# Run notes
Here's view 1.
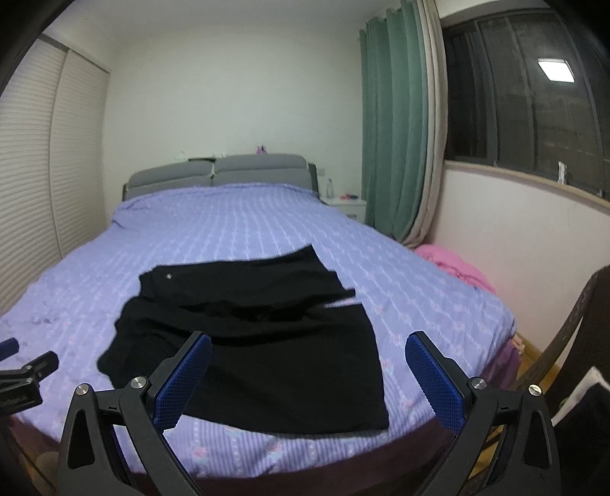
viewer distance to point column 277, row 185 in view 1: 188.1 centimeters
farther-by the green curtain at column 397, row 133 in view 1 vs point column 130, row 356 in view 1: 135.4 centimeters
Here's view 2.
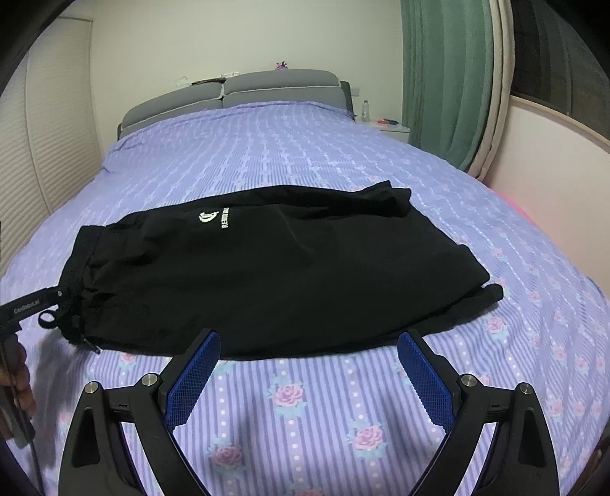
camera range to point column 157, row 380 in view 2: 6.4 centimeters
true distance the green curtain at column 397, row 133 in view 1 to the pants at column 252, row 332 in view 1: 193.3 centimeters
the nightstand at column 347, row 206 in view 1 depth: 230.6 centimeters
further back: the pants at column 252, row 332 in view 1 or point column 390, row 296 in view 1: Point column 390, row 296 in view 1
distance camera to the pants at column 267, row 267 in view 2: 22.5 centimeters
